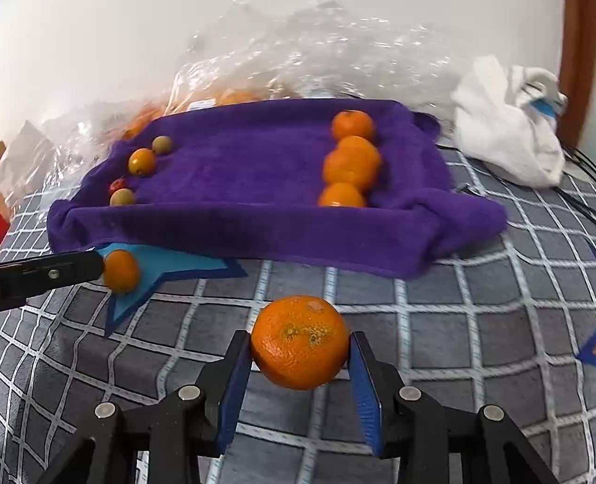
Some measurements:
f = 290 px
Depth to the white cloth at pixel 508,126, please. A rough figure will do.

roughly 19 cm

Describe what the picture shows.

A black gripper holds an orange citrus fruit over a dark checked cloth, with more fruit on a purple cloth behind it and clear plastic at the back.

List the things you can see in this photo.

There are orange fruits, some smaller round fruits, a purple cloth, a white cloth, clear plastic, a checked tablecloth with star shapes, and a black gripper.

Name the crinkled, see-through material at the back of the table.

It is clear plastic wrapping.

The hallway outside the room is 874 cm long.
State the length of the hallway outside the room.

874 cm

